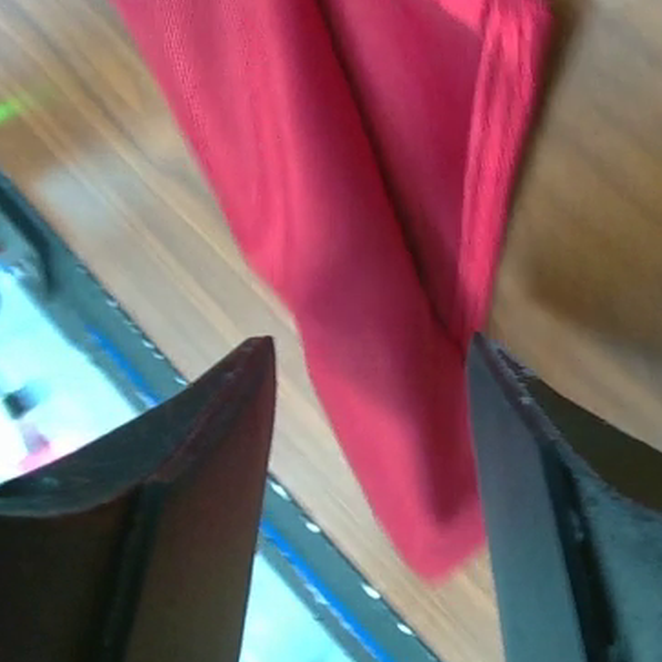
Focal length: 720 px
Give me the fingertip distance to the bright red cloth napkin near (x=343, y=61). 0.06 metres
